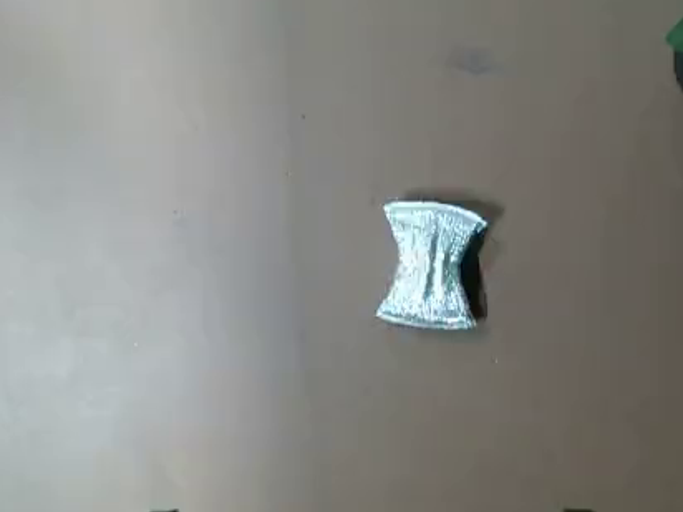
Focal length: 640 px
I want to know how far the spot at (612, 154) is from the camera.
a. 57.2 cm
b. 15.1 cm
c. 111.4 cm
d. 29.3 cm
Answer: a. 57.2 cm
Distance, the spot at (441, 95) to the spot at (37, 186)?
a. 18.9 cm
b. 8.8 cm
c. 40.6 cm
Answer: c. 40.6 cm
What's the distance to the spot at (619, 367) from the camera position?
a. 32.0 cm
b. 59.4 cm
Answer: b. 59.4 cm
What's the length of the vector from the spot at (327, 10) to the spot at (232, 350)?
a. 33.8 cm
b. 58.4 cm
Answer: a. 33.8 cm
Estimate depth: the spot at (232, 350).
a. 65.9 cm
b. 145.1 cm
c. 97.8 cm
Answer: a. 65.9 cm
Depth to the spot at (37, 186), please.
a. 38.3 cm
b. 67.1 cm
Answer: b. 67.1 cm
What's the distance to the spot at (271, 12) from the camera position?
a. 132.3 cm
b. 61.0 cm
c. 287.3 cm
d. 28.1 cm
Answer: b. 61.0 cm
